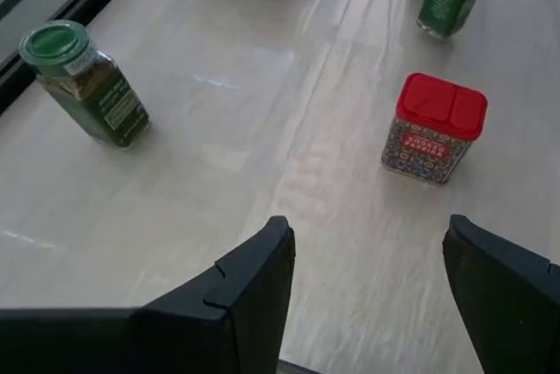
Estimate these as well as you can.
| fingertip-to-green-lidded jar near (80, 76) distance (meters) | 0.28 |
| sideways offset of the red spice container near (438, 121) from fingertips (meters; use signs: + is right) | 0.07 |
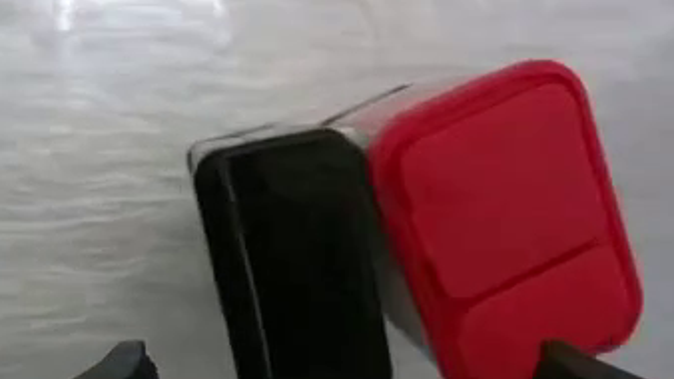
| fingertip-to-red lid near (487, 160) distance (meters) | 0.04 |
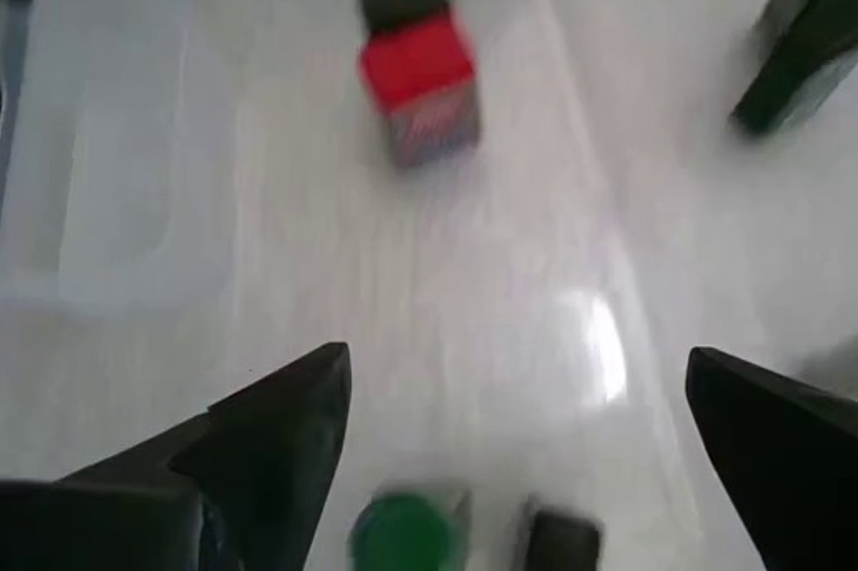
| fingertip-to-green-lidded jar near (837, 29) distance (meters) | 0.33 |
